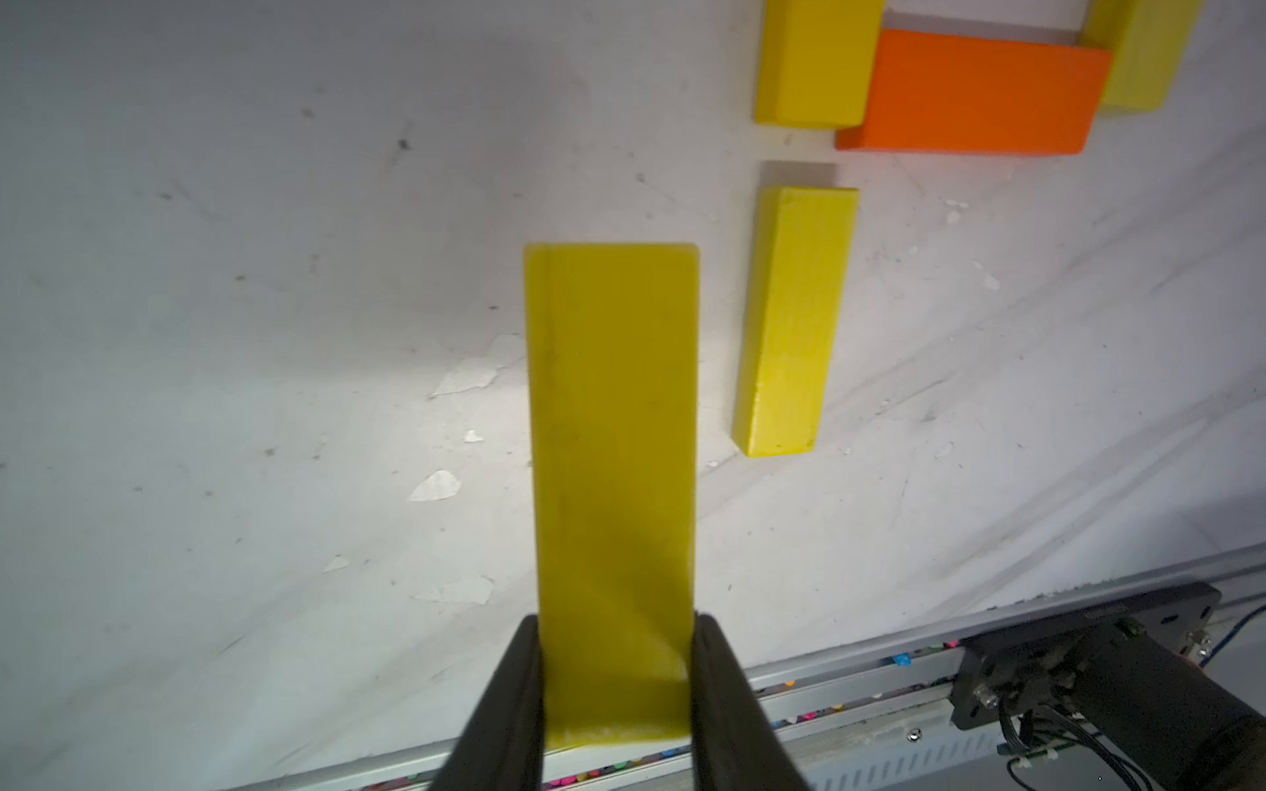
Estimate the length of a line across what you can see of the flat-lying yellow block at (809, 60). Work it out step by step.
Actual size ≈ 3.2 cm
Edges: (762, 55), (872, 67)
Size in pixels = √((872 - 762)² + (67 - 55)²) = 111 px
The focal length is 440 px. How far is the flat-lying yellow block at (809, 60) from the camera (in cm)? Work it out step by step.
Distance = focal length × actual size / size in pixels = 440 × 3.2 / 111 = 12.7 cm
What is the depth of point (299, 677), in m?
0.179
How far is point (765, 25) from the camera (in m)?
0.133
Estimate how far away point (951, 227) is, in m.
0.170
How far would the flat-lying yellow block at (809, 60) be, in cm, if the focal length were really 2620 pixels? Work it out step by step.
Distance = focal length × actual size / size in pixels = 2620 × 3.2 / 111 = 75.5 cm
